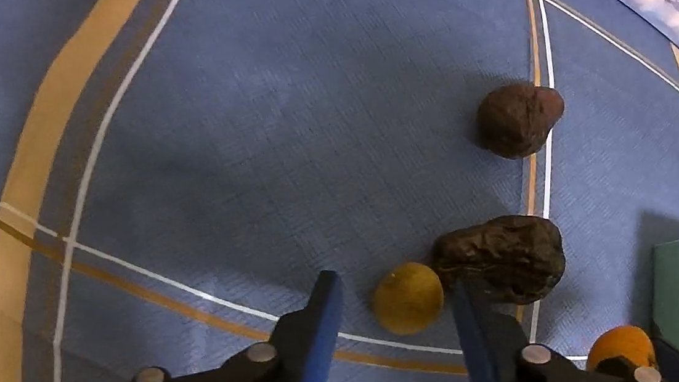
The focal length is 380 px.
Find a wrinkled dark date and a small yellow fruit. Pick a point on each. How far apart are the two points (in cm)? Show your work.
Wrinkled dark date: pixel (502, 257), depth ≈ 13.8 cm
Small yellow fruit: pixel (407, 297), depth ≈ 12.5 cm
Difference in the image plane ≈ 3.8 cm
Depth difference = 13.8 − 12.5 = 1.3 cm
Distance = √(difference in the image plane² + depth difference²) = √(3.8² + 1.3²) = 4.0 cm
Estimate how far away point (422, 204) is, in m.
0.156
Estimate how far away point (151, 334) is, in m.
0.108
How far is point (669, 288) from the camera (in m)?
0.179
